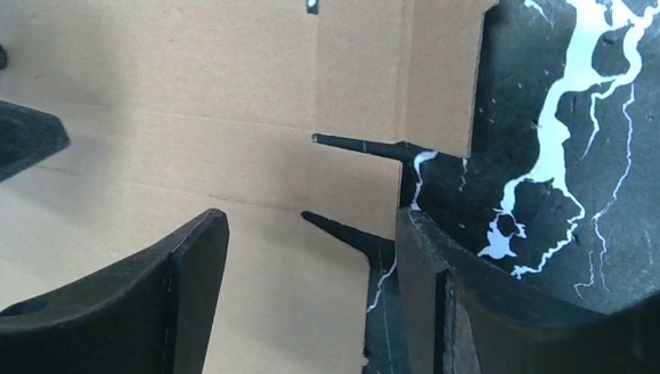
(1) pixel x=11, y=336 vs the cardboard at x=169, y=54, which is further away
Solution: cardboard at x=169, y=54
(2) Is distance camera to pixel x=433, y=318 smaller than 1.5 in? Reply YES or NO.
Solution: NO
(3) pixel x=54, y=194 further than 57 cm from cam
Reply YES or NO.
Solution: NO
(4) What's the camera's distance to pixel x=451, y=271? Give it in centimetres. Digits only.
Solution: 9.3
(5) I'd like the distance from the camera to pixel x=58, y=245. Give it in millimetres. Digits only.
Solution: 239
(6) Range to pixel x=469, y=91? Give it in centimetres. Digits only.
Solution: 15.1
